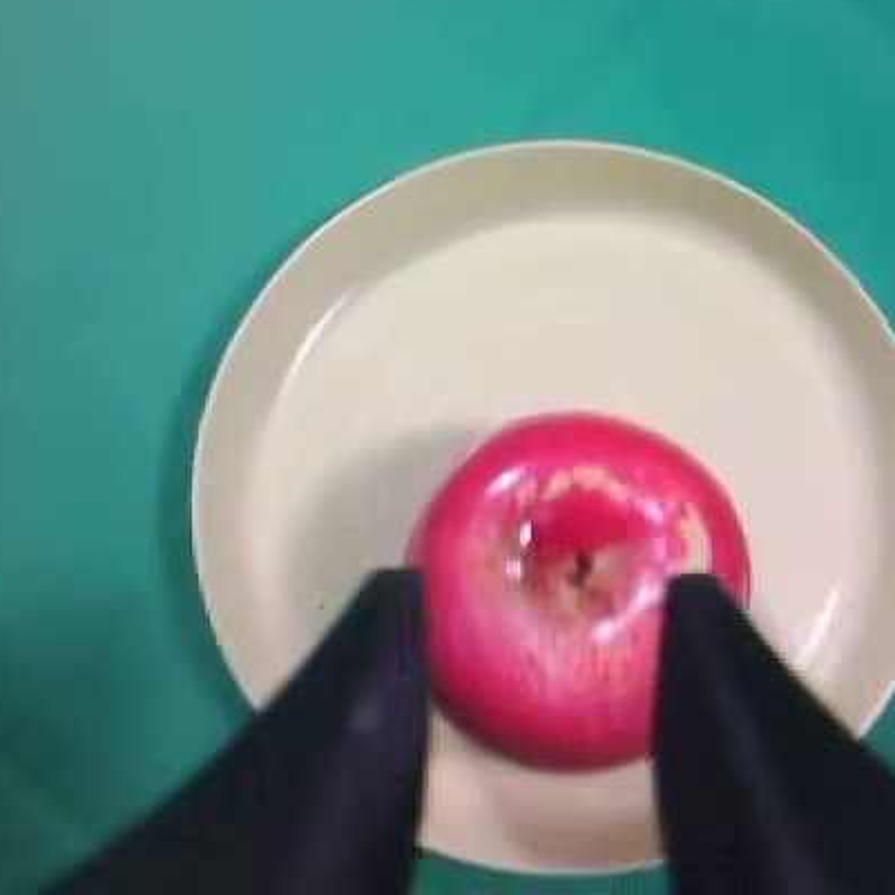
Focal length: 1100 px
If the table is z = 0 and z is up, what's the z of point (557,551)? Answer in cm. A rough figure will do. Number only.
7
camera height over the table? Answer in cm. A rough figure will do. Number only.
29
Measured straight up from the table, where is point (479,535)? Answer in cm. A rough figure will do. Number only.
7
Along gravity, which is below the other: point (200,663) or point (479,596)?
point (200,663)
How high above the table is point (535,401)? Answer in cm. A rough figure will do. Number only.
0
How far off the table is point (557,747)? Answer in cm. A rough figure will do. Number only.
6
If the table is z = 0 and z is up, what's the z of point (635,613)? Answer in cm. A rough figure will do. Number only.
7
